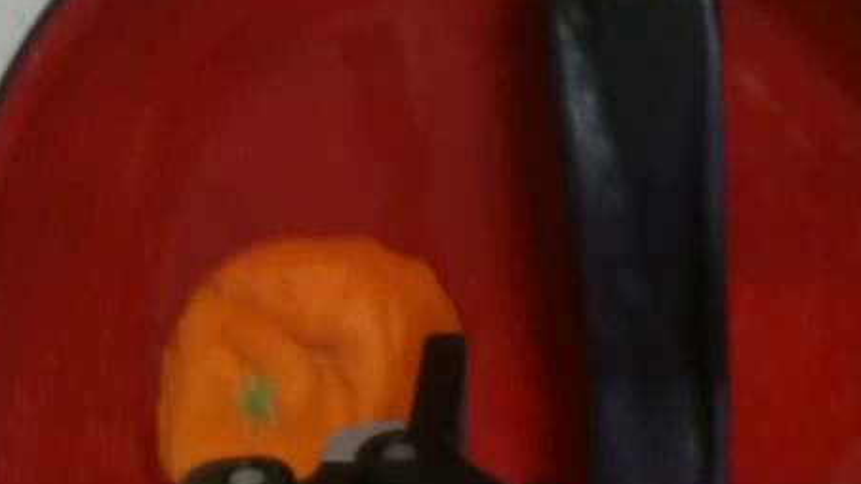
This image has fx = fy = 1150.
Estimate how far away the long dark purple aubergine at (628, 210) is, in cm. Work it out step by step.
Physical size ≈ 3.3 cm
Endpoints: (572, 216), (724, 201)
Apparent size = √((724 - 572)² + (216 - 201)²) = 153 px
Distance from the camera = focal length × physical size / apparent size = 1150 × 3.3 / 153 = 24.8 cm
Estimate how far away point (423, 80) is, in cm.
28.2
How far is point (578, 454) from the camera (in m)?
0.267
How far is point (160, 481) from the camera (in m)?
0.273
